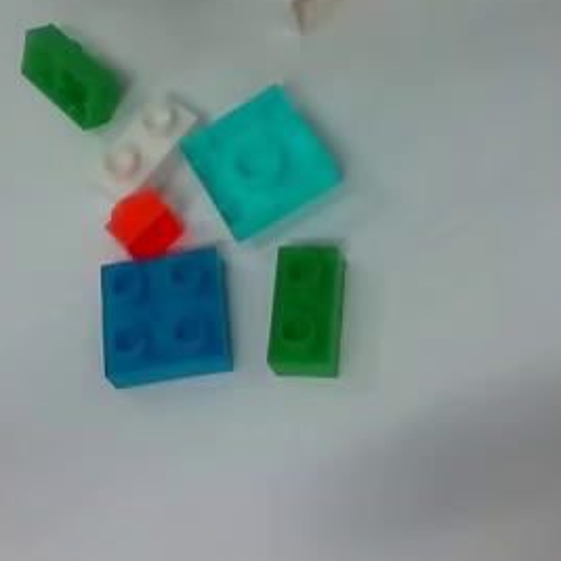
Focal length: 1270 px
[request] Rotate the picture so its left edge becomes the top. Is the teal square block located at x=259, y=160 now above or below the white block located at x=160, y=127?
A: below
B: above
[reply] A
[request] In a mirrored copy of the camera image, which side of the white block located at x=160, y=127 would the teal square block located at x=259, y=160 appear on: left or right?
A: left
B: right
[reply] A
